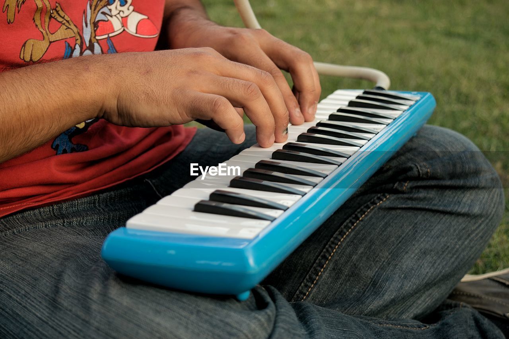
camera range to the black piano key at (229, 210)	21.9 inches
camera range to the white piano key at (199, 225)	21.4 inches
camera range to the blue plastic body of melodica at (272, 242)	21.0 inches
camera range to the point at (429, 199)	31.4 inches
camera range to the point at (399, 164)	32.0 inches
